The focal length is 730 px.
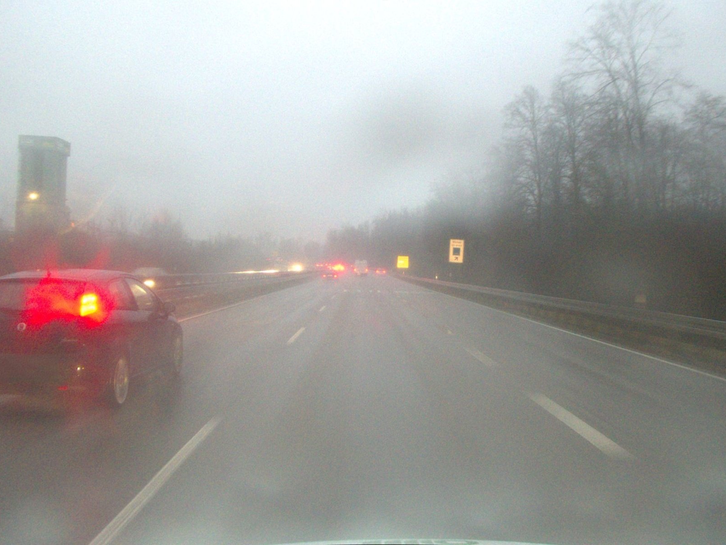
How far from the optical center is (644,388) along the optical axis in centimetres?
999

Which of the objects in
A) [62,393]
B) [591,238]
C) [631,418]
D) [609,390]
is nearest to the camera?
[62,393]

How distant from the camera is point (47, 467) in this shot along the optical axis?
554 cm

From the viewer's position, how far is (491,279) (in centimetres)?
6132

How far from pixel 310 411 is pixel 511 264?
179 ft

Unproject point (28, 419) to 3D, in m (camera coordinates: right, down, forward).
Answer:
(-2.71, 1.14, 6.03)

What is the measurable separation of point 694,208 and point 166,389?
2684 centimetres

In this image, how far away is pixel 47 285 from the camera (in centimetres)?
624

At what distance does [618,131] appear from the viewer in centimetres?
3127

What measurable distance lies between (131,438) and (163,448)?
0.32 meters

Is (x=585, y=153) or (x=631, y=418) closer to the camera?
(x=631, y=418)

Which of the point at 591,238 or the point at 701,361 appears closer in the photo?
the point at 701,361

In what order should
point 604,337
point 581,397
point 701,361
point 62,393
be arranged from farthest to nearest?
1. point 604,337
2. point 701,361
3. point 581,397
4. point 62,393

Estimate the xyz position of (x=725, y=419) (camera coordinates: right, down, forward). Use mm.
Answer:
(3831, 1478, 7650)

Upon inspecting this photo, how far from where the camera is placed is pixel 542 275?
3923 cm

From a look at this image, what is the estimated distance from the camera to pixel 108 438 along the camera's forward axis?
653cm

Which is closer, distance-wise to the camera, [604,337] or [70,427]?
[70,427]

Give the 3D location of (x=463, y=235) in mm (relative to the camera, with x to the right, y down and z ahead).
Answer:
(8501, -3032, 61660)

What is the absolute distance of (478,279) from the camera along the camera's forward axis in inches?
2420

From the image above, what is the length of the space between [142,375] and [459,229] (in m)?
54.3

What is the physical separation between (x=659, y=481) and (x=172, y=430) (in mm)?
4187

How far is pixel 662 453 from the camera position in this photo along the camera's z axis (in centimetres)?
617

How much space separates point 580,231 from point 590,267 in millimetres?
4433
